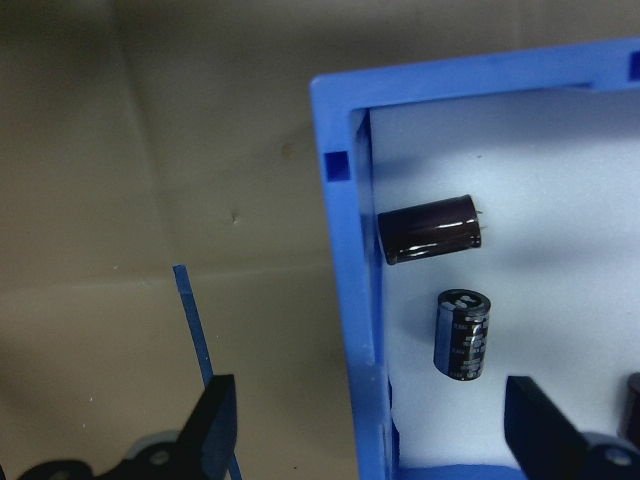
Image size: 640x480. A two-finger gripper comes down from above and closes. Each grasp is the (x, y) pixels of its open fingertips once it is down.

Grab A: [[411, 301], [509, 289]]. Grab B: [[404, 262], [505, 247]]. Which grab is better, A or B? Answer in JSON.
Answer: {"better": "A", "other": "misses"}

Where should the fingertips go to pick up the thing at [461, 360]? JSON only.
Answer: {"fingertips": [[415, 322], [498, 328]]}

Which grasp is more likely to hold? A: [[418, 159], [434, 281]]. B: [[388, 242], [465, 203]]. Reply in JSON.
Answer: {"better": "A", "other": "too_narrow"}

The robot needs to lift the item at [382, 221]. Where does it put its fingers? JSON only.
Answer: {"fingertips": [[417, 182], [434, 261]]}

